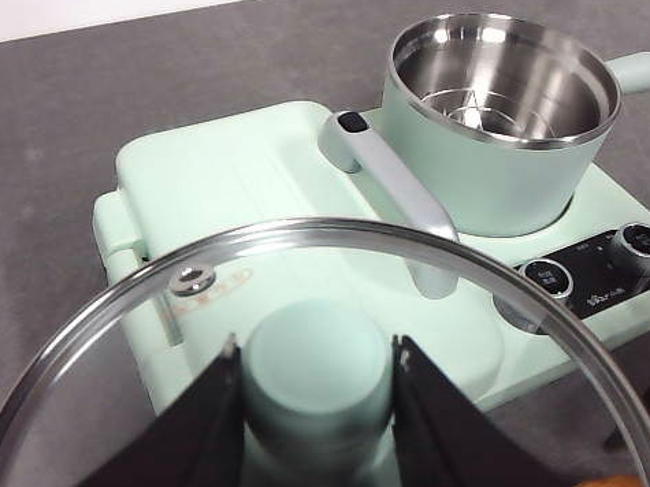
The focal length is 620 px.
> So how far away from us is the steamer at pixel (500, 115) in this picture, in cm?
49.4 centimeters.
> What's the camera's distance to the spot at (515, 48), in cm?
47.6 centimeters.
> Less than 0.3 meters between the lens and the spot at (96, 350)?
Yes.
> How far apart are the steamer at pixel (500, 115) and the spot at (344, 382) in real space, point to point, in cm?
42.7 centimeters.
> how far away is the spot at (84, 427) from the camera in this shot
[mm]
167 millimeters.
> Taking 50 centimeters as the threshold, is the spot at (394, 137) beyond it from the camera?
No.
